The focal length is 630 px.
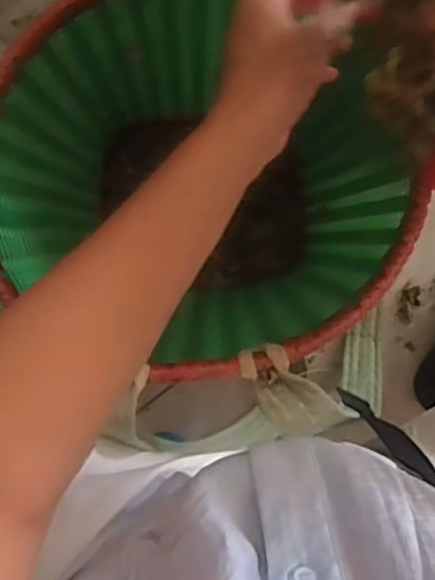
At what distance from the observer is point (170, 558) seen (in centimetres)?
29.8

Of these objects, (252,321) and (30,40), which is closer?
(30,40)

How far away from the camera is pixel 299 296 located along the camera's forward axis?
22.84 inches

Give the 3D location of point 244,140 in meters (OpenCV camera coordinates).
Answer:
(0.014, -0.076, 0.312)

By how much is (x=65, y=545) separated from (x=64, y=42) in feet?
1.241

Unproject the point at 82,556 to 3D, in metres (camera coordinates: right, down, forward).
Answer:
(-0.071, 0.135, 0.363)

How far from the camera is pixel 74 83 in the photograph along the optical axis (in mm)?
585

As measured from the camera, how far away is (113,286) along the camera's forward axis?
28.8cm

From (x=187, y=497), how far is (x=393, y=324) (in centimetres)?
50.7

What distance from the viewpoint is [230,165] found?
31.0cm

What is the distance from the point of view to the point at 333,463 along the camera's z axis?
0.300 meters

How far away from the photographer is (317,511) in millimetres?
291

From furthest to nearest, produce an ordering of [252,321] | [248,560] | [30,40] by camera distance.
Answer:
[252,321]
[30,40]
[248,560]

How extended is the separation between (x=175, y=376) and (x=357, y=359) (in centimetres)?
35.0

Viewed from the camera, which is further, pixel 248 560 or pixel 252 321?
pixel 252 321

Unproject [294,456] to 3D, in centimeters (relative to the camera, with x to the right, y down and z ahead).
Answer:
(3.5, 7.2, 30.9)

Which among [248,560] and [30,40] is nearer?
[248,560]

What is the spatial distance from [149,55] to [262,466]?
398 mm

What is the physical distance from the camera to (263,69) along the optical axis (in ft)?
1.029

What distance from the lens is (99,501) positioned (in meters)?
0.386

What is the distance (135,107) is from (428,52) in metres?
0.440

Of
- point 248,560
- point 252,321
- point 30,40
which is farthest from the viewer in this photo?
point 252,321

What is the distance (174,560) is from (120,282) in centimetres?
11.8
